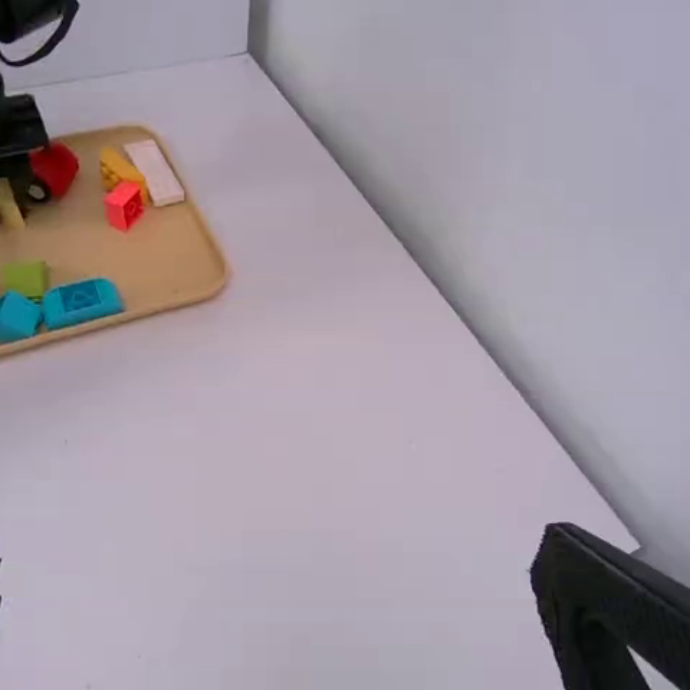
> Would a move to the left bring the gripper in line with the green box at (26, 276)?
yes
> How far to the side of the end effector does the wooden tray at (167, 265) lie? Give it in inches.
left: 4in
> Checking: how far is the wooden tray from my camera right now? Give it in inches.
20in
